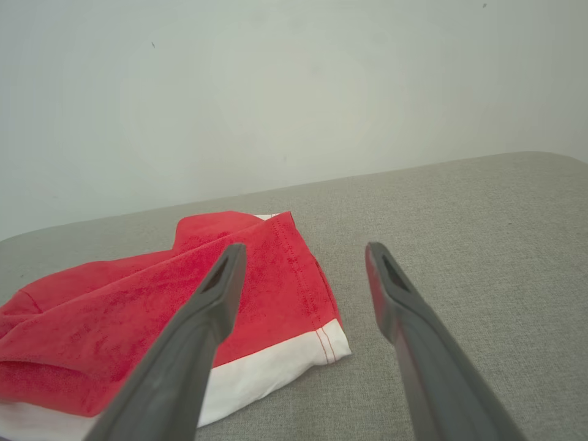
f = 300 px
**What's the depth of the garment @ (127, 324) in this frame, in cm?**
About 20.2 centimetres

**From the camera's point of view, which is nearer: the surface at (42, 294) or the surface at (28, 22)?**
The surface at (42, 294)

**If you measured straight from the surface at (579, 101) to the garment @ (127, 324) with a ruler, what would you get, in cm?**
About 72.3 centimetres

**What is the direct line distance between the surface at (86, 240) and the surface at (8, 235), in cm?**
About 56.0 centimetres

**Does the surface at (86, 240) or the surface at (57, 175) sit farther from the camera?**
The surface at (57, 175)

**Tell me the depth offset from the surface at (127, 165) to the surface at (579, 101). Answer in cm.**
About -17.3 centimetres

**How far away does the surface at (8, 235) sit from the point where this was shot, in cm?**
About 79.0 centimetres

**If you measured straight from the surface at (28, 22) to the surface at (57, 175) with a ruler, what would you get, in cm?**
About 28.7 centimetres

